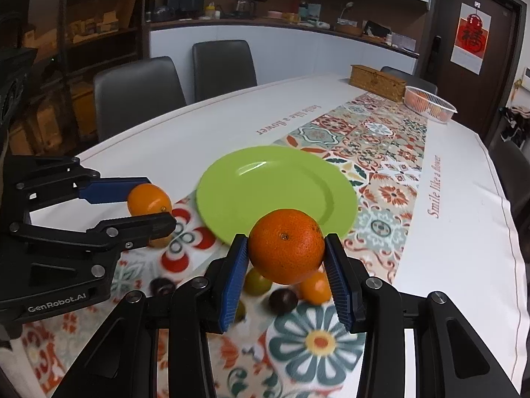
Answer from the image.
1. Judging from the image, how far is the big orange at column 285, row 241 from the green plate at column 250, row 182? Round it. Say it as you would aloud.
Nine inches
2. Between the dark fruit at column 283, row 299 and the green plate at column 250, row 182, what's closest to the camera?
The dark fruit
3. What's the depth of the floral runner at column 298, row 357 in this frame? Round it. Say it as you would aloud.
Six inches
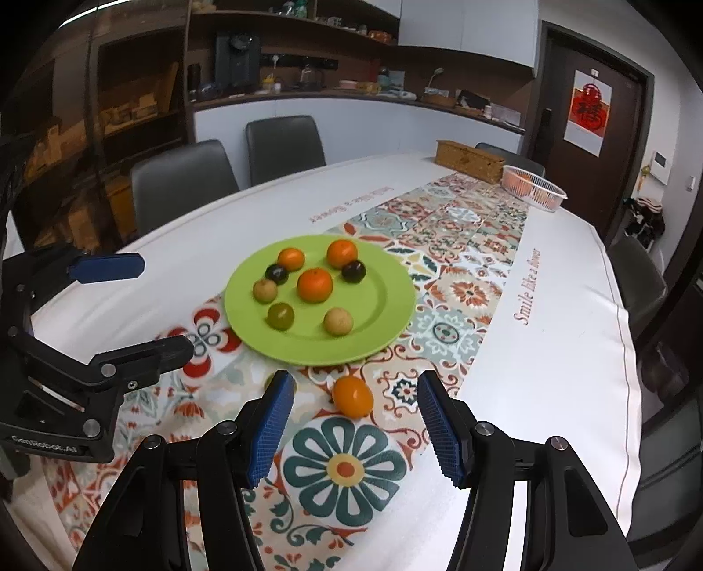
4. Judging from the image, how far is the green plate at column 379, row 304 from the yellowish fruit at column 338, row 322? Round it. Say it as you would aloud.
Three inches
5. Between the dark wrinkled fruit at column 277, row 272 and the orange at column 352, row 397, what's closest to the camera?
The orange
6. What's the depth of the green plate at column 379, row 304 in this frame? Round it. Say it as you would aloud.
Twelve inches
